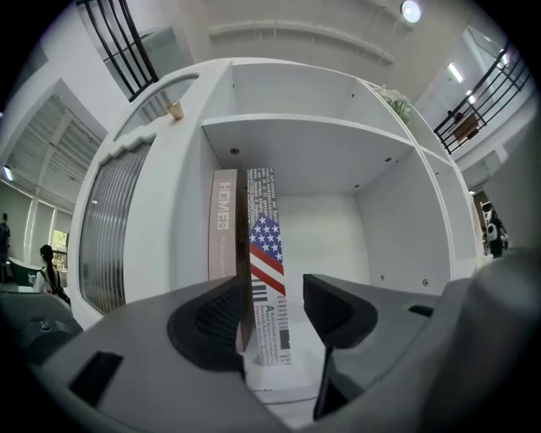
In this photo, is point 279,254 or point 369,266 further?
point 369,266

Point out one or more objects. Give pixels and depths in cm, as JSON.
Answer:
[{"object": "book", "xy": [267, 271], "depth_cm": 13.0}]

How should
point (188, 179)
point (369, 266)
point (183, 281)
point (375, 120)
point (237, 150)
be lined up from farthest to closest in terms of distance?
point (369, 266) → point (375, 120) → point (237, 150) → point (188, 179) → point (183, 281)

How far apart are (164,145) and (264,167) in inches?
6.54

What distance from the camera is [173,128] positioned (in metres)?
0.116

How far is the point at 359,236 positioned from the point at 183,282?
42.4cm

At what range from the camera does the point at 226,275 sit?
14.5cm

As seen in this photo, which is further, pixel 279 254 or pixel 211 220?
pixel 211 220

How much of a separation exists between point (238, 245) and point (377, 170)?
341mm

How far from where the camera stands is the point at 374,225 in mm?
302

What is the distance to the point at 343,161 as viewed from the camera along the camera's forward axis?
221 mm

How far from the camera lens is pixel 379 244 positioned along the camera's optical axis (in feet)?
0.914

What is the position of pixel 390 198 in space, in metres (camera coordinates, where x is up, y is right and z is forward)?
(0.040, 0.285, 0.242)

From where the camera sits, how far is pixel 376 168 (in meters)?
0.238

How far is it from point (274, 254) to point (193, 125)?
0.582ft

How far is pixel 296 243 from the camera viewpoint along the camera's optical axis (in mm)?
327

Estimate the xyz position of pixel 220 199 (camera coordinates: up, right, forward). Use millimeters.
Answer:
(22, -74, 173)

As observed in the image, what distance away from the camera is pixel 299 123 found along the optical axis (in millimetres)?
145
